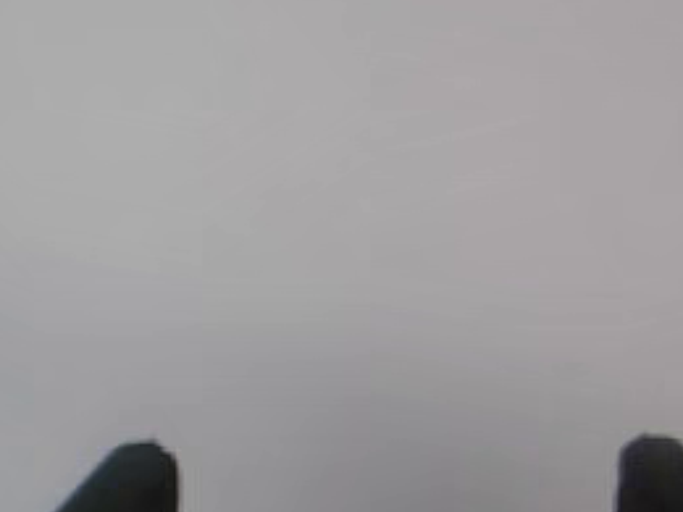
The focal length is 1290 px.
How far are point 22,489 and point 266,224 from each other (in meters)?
0.10

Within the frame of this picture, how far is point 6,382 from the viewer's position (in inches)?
14.08

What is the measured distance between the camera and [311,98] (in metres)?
0.36

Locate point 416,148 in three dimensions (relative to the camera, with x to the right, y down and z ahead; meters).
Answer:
(0.021, -0.030, 0.361)

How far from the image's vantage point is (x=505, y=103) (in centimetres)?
36.2

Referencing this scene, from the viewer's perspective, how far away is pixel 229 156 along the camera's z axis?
14.17 inches

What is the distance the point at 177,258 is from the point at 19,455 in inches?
2.67

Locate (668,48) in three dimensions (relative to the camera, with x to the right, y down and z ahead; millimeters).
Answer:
(93, -59, 363)

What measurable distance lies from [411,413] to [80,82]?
0.426 ft

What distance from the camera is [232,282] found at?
35.9cm

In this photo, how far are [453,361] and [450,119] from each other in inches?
2.66

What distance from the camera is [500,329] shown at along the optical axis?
0.36m

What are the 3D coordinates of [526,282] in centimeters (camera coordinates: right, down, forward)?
(5.2, 0.7, 36.1)

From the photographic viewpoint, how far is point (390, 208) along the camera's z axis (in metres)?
0.36

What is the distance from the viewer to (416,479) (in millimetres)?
360

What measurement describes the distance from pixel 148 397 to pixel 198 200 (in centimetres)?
5.6

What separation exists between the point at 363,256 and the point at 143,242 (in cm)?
6.1

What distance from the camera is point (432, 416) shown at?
360 mm
